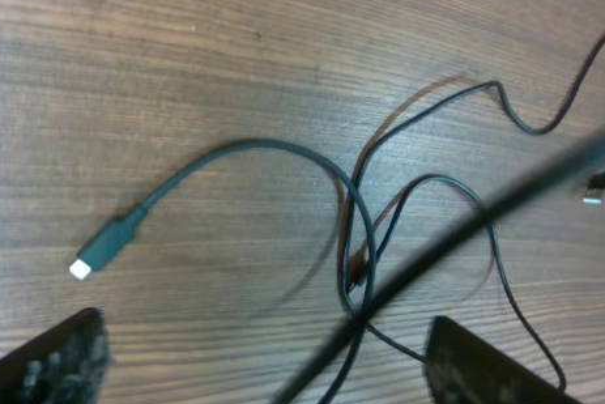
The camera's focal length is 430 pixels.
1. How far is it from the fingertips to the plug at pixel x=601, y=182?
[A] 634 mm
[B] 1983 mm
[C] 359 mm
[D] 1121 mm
C
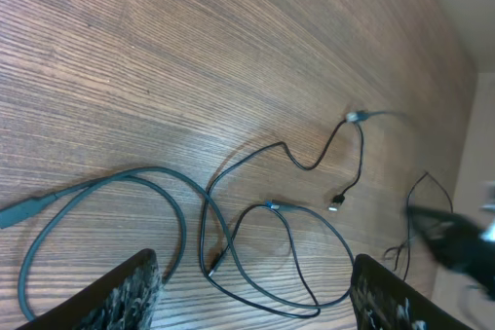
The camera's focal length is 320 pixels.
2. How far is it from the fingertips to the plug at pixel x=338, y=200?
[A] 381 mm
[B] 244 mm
A
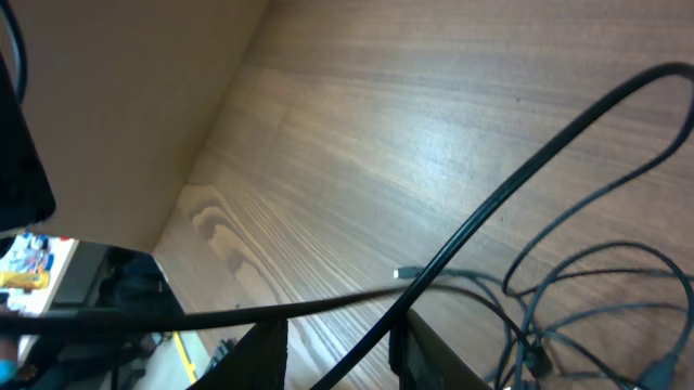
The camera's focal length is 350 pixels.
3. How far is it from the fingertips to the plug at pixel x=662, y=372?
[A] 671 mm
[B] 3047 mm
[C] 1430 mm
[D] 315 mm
D
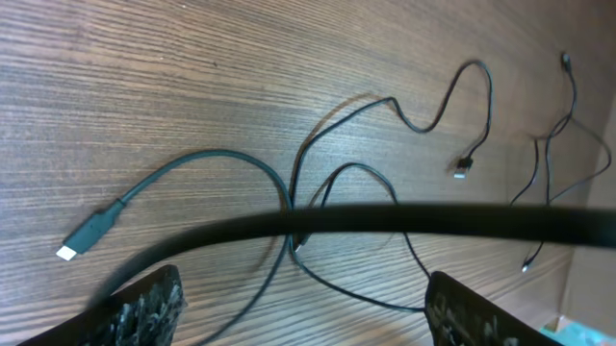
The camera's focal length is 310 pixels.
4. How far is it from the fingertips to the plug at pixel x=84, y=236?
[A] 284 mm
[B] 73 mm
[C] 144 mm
C
